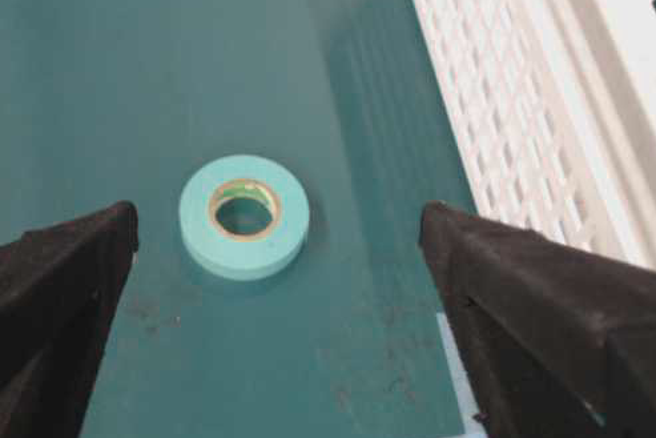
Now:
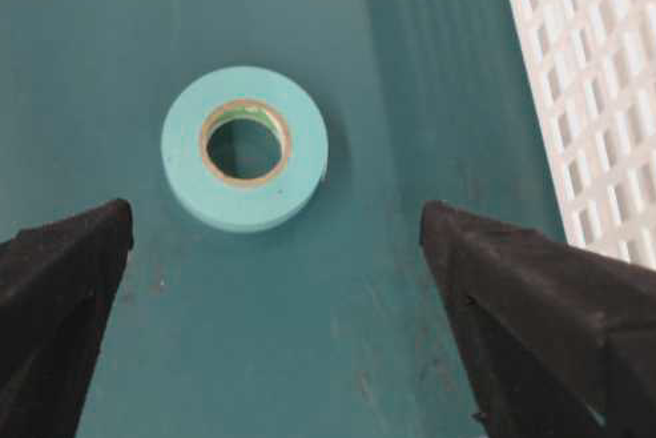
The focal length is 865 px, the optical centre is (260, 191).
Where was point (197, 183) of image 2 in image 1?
[206, 238]
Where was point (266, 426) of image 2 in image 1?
[262, 430]
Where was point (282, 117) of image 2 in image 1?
[273, 191]
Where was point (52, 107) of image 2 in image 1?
[92, 187]
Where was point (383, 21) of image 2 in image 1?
[350, 127]
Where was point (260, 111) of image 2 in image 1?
[255, 188]
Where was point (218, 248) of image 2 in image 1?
[223, 292]
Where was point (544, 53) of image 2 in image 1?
[472, 143]
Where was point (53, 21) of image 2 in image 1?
[94, 126]
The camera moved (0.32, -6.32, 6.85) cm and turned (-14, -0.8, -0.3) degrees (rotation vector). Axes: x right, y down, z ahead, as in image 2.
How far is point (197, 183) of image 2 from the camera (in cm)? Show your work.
Match in image 1: (206, 238)
Lens distortion: small
With the camera's turn undone = (206, 238) rotated by (14, 0.8, 0.3) degrees = (218, 24)
Parallax in y = 24 - 183 = -159 px
Pixels from centre = 24 - 191 = -167 px
Depth = (focal length * move down - pixels from centre * move ahead) / parallax = (865 * (-6.32) - (-167) * 6.85) / (-159) = (-5466.8 - (-1143.95)) / (-159) = -4322.85 / (-159) = 27.2 cm
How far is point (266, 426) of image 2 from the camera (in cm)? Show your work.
Match in image 1: (262, 430)
Lens distortion: small
With the camera's turn undone = (262, 430) rotated by (14, 0.8, 0.3) degrees = (273, 213)
Parallax in y = 213 - 426 = -213 px
Pixels from centre = 213 - 191 = 22 px
Depth = (focal length * move down - pixels from centre * move ahead) / parallax = (865 * (-6.32) - 22 * 6.85) / (-213) = (-5466.8 - 150.7) / (-213) = -5617.5 / (-213) = 26.4 cm
